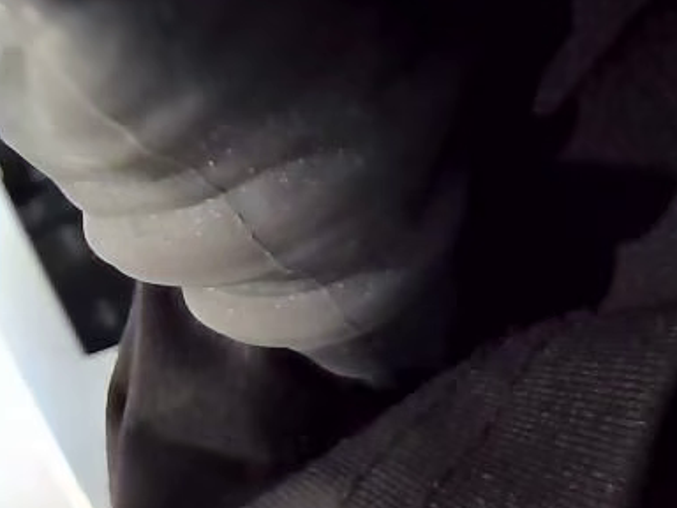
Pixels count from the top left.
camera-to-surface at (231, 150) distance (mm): 56
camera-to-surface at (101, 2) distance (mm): 49
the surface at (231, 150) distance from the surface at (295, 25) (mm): 13
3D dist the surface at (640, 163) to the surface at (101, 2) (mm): 63
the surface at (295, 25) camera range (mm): 53
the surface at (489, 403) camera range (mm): 61
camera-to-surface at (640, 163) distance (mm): 68
